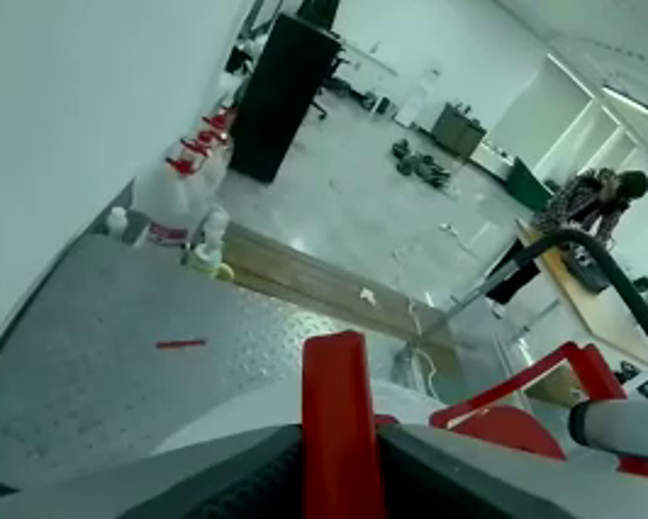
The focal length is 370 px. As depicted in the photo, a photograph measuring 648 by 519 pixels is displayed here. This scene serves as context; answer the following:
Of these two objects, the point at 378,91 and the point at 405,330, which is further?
the point at 378,91

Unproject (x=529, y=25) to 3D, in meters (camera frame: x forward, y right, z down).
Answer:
(4.917, 3.374, -3.844)

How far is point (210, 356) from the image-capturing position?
836 millimetres

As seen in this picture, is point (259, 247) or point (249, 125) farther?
point (249, 125)

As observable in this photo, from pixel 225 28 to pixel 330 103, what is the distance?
3609mm

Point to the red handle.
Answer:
(337, 410)

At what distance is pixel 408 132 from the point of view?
5893 millimetres

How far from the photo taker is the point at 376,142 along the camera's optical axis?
4.56 m

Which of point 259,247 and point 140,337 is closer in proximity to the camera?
point 140,337

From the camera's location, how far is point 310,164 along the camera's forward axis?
3.08 m

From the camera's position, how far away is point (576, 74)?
5151 mm

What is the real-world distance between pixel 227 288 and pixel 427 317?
4.619ft

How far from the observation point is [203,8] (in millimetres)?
1096

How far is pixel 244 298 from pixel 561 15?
18.605ft

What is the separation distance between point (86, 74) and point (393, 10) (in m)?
5.68

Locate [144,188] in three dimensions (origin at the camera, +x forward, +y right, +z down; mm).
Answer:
(1270, -664, -260)

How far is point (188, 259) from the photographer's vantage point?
1231 mm

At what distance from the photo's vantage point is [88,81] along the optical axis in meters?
0.64
